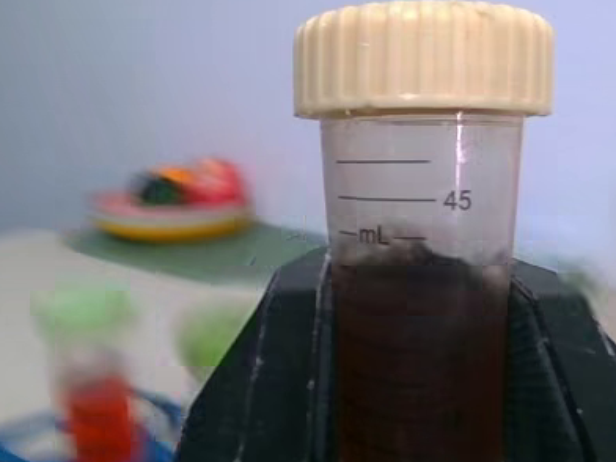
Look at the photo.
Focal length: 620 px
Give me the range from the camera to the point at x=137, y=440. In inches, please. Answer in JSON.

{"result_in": 9.6}

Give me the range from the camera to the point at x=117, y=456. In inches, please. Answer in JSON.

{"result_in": 9.4}

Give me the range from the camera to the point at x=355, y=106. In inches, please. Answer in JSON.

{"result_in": 2.8}

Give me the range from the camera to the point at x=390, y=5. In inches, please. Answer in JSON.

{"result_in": 2.7}

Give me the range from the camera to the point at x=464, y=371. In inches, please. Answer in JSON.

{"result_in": 3.0}

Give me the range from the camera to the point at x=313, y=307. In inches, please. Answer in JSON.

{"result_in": 3.0}

